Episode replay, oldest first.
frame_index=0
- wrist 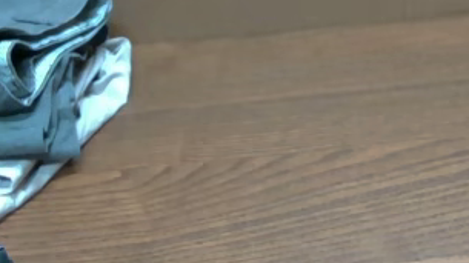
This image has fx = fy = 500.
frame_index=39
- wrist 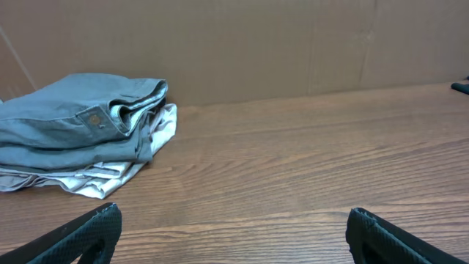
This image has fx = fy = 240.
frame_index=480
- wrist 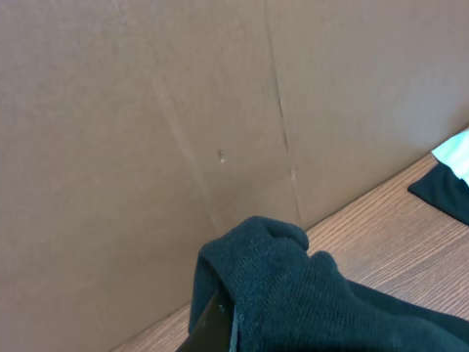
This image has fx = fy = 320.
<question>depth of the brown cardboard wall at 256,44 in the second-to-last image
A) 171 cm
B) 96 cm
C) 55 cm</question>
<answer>C)</answer>
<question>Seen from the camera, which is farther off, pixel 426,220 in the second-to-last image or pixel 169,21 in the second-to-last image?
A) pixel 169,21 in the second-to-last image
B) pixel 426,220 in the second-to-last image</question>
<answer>A)</answer>
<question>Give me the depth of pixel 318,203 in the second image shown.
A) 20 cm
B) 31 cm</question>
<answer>B)</answer>
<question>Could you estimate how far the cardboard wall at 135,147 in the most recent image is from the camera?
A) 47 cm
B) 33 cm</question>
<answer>B)</answer>
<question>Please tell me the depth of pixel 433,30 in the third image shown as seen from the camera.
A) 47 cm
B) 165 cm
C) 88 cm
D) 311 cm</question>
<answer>A)</answer>
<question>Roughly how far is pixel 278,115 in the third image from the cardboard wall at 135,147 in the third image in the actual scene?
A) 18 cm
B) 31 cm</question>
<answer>A)</answer>
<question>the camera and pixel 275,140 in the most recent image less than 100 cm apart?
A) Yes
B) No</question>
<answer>A)</answer>
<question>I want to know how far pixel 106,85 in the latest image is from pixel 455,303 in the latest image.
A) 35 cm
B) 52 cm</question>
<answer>B)</answer>
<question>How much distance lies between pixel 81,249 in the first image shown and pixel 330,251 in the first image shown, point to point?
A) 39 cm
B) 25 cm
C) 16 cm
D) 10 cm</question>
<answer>C)</answer>
